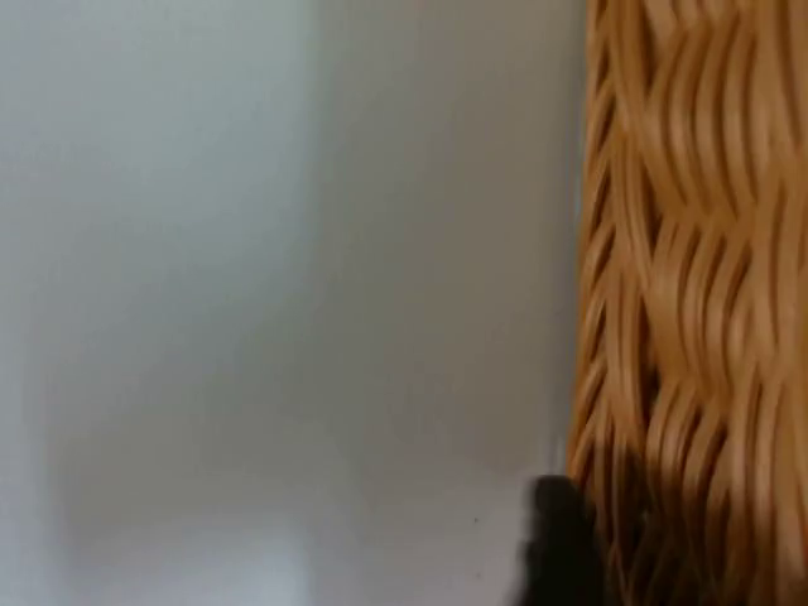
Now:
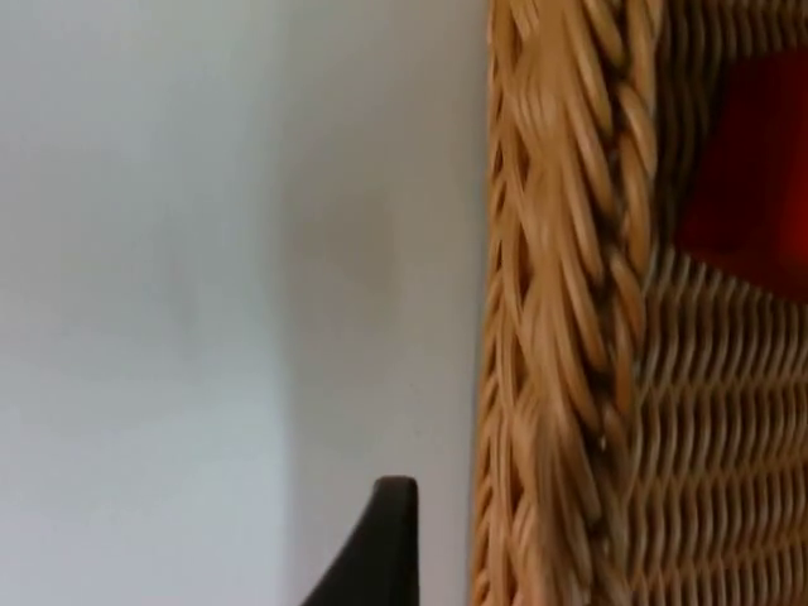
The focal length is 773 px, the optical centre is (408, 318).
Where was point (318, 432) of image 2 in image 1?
[347, 573]
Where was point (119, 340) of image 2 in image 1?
[64, 468]
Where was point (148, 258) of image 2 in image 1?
[110, 344]
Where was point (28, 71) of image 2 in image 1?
out of view
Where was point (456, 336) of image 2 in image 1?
[525, 429]
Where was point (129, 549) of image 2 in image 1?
out of view
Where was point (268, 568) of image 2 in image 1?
out of view
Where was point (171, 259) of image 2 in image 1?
[144, 344]
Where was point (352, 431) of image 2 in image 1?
[392, 567]
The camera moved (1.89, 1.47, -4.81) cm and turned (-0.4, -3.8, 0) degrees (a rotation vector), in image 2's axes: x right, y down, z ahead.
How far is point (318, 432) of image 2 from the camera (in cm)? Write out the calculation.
In image 1: (347, 573)
Lens distortion: small
Corrected for the turn = (347, 573) rotated by (0.4, 3.8, 0) degrees = (398, 566)
Shift in y = 566 - 432 = 134 px
Pixels from centre = 566 - 318 = 248 px
Depth = (focal length * move down - pixels from centre * move ahead) / shift = (773 * 1.47 - 248 * (-4.81)) / 134 = (1136.31 - (-1192.88)) / 134 = 2329.19 / 134 = 17.4 cm
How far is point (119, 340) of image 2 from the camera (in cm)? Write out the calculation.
In image 1: (64, 468)
Lens distortion: small
Corrected for the turn = (64, 468) rotated by (0.4, 3.8, 0) degrees = (124, 459)
Shift in y = 459 - 340 = 119 px
Pixels from centre = 459 - 318 = 141 px
Depth = (focal length * move down - pixels from centre * move ahead) / shift = (773 * 1.47 - 141 * (-4.81)) / 119 = (1136.31 - (-678.21)) / 119 = 1814.52 / 119 = 15.2 cm
